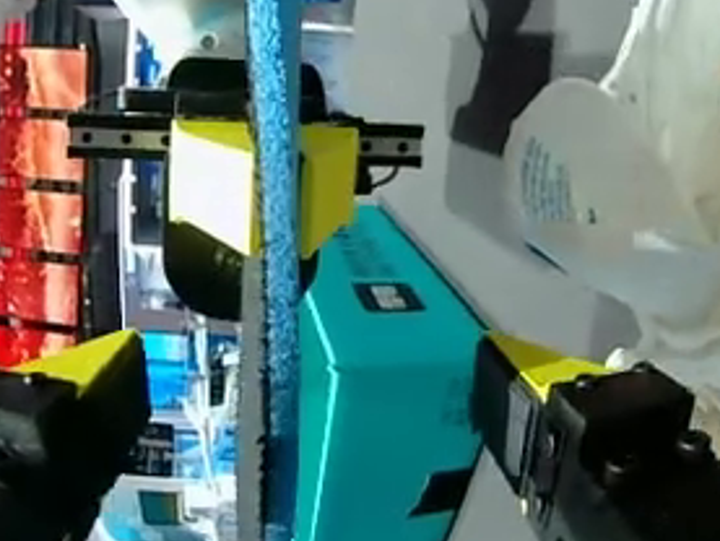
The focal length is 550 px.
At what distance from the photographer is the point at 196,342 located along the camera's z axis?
629.9cm

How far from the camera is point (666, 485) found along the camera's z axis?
2.52 inches

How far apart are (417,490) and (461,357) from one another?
143mm

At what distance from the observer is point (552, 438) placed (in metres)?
0.081

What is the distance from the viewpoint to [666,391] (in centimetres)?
7.5

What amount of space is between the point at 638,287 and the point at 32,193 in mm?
7247

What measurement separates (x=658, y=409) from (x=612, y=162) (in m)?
0.092

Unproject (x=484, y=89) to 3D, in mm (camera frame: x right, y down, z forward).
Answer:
(111, -154, 455)

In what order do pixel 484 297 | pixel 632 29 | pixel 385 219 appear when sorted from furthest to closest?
pixel 385 219 → pixel 484 297 → pixel 632 29

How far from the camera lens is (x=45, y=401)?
70 mm

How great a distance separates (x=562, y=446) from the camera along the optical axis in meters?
0.078

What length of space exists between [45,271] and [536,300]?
723.7cm

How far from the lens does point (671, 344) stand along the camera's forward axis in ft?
0.493

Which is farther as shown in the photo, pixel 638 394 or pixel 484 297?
pixel 484 297

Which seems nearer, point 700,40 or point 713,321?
point 713,321

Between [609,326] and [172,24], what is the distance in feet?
1.085

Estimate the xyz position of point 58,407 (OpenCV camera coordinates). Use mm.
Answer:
(-43, 23, 72)

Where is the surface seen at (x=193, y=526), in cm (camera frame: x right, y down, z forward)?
(-159.7, 268.3, 499.9)

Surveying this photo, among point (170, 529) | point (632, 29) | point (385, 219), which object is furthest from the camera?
point (170, 529)

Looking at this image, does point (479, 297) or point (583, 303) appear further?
point (479, 297)

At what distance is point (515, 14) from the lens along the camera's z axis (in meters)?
0.394

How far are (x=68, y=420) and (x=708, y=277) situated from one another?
0.466ft

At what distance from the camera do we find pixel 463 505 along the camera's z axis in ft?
1.607
